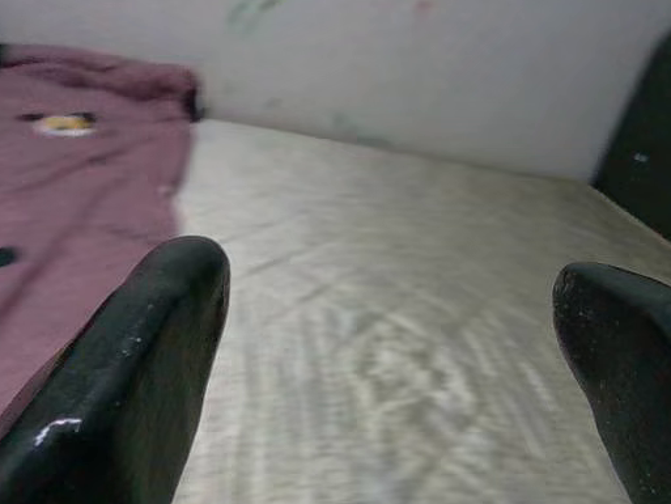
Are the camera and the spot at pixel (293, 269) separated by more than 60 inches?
no
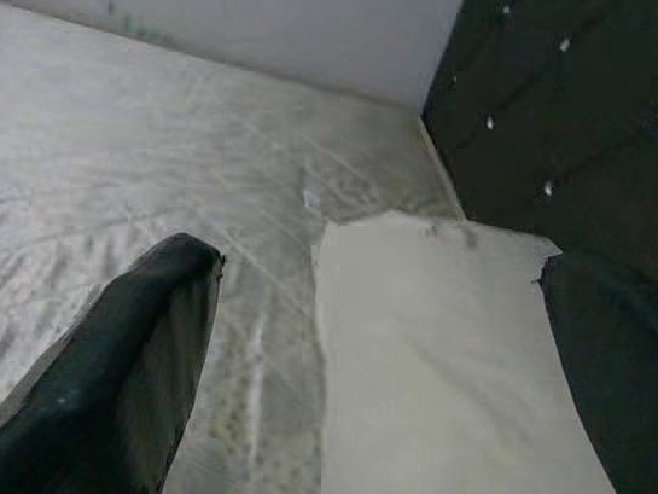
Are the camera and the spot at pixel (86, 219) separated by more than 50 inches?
no
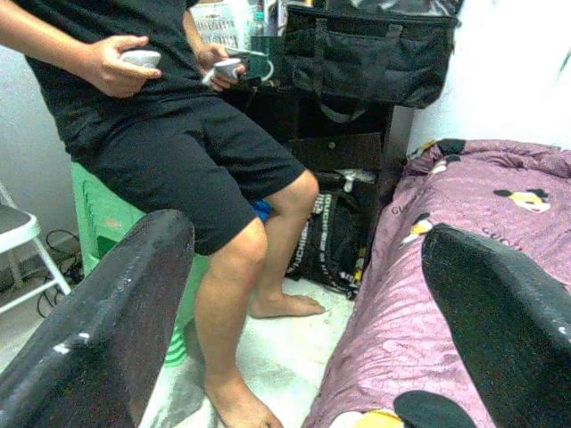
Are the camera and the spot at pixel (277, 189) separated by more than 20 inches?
yes
